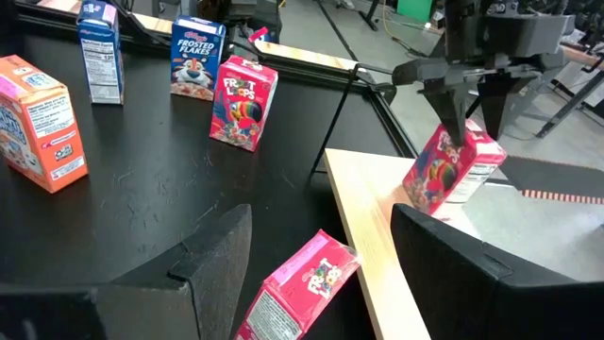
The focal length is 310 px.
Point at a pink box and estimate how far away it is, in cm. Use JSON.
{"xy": [451, 169], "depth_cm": 38.2}
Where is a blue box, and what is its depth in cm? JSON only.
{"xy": [198, 34], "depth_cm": 46.2}
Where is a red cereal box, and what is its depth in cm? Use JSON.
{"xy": [303, 284], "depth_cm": 20.9}
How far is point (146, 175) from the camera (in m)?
0.388
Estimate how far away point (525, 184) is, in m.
2.407
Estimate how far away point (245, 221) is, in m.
0.095
